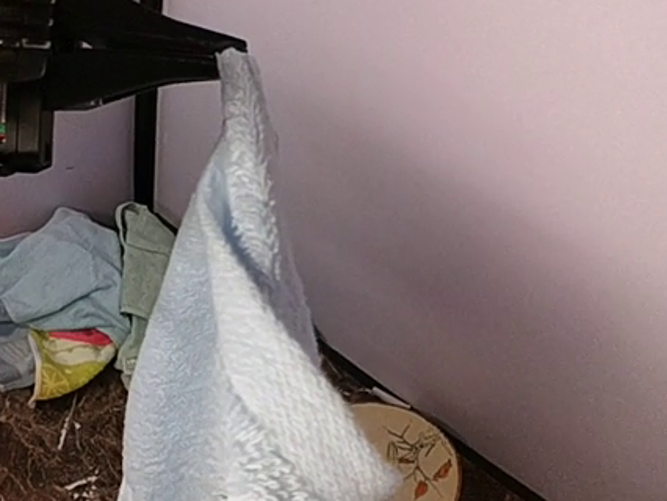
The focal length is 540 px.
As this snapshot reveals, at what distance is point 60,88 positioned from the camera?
155 millimetres

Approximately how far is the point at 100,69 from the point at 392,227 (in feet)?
1.746

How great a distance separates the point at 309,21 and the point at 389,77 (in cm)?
13.7

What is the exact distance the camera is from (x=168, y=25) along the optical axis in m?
0.167

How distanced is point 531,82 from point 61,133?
72.1 centimetres

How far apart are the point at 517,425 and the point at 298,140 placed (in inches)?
18.75

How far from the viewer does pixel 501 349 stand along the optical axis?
624 mm

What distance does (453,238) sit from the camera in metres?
0.620

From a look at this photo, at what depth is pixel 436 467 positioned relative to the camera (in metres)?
0.627

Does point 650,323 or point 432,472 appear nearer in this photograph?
point 650,323

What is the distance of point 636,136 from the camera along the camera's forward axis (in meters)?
0.452

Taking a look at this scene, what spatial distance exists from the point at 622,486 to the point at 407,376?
0.331 metres

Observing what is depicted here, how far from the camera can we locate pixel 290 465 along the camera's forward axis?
0.086m

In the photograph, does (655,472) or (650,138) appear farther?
(655,472)

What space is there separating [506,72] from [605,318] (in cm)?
27.9

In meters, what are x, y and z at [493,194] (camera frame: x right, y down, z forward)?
(0.177, -0.059, 0.571)

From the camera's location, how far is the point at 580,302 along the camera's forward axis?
54.3 cm

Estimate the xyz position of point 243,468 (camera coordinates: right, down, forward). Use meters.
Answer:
(-0.014, 0.036, 0.083)

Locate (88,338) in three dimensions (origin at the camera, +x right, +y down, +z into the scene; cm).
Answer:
(-31.1, 11.7, 63.1)

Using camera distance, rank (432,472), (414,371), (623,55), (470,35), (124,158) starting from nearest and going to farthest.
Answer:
(623,55), (470,35), (432,472), (414,371), (124,158)

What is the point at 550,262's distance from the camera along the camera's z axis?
0.552 m

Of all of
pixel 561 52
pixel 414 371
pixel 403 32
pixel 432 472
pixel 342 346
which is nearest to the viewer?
pixel 561 52

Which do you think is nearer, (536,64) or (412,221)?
(536,64)
